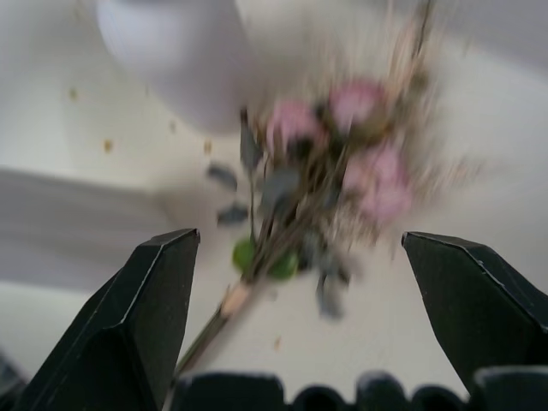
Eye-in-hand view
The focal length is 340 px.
Question: What depth would a depth sensor at the camera report for point column 260, row 162, in centimeters? A rough figure will do. Don't use digits.
Answer: twenty-three centimetres

Question: 40 centimetres: is point column 287, row 181 farther than that from the camera?
Answer: no

Question: Work out how far point column 427, row 298 is from the camera's viewpoint. I need it in centimeters. A rough figure will do. Don't use digits.
Answer: nine centimetres

